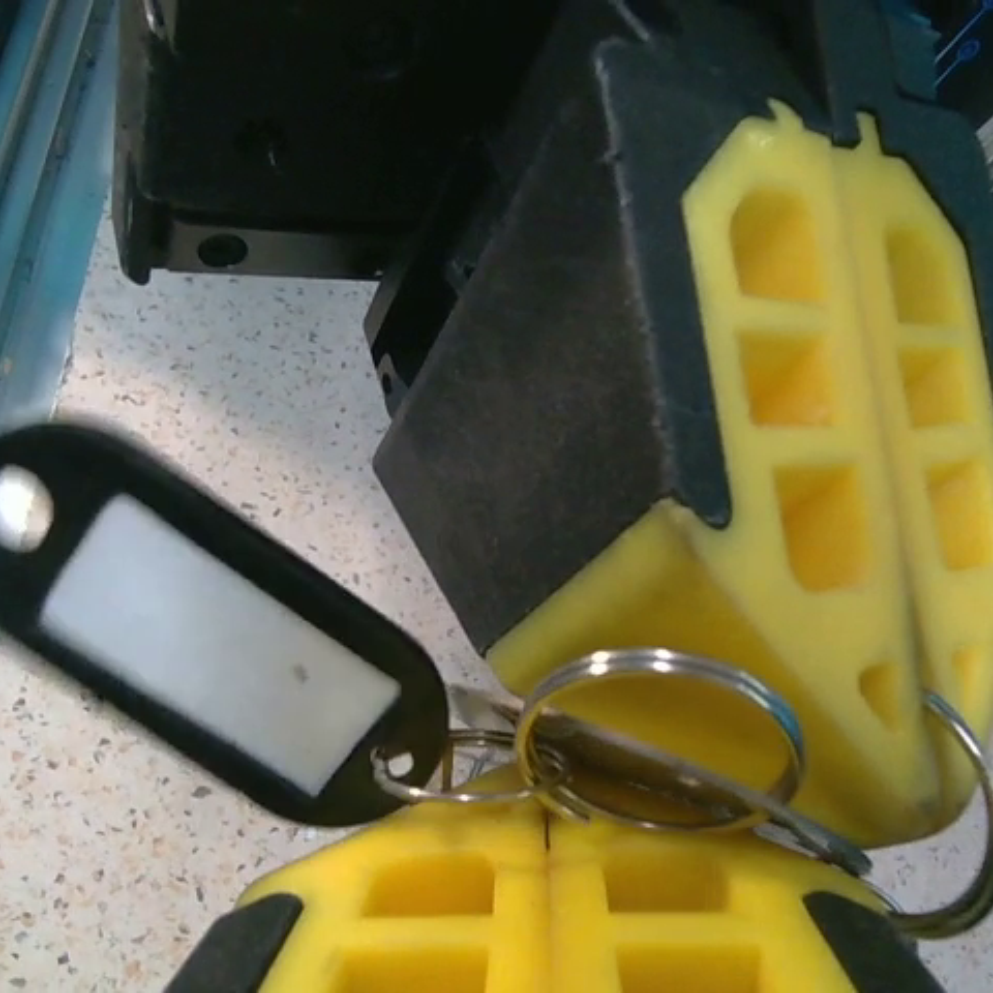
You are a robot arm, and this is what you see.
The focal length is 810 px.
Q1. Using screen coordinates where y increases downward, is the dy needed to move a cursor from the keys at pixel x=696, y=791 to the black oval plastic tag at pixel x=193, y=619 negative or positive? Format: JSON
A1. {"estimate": "negative"}

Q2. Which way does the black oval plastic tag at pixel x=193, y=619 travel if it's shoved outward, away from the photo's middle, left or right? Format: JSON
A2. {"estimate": "left"}

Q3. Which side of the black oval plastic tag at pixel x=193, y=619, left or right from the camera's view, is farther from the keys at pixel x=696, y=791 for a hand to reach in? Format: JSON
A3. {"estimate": "left"}

